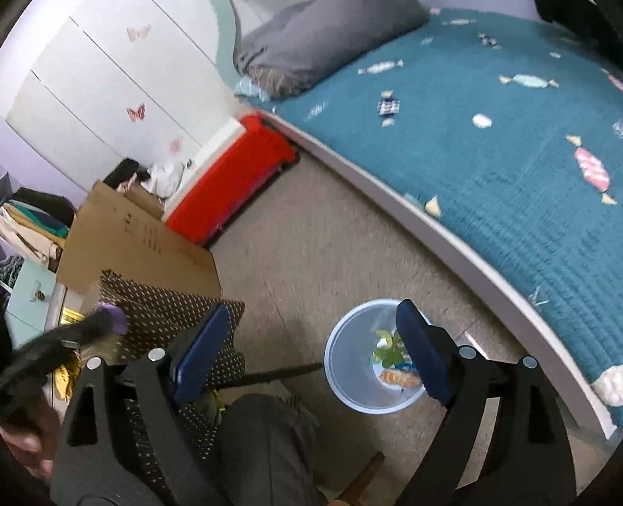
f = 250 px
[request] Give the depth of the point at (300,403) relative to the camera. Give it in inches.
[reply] 29.2 inches
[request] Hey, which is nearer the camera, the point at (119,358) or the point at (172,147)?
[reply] the point at (119,358)
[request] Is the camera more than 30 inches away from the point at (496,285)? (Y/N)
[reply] N
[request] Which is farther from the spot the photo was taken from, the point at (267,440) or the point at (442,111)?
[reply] the point at (442,111)
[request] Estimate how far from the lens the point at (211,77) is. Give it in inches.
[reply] 41.9 inches
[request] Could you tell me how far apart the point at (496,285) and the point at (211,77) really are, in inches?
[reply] 61.6 inches
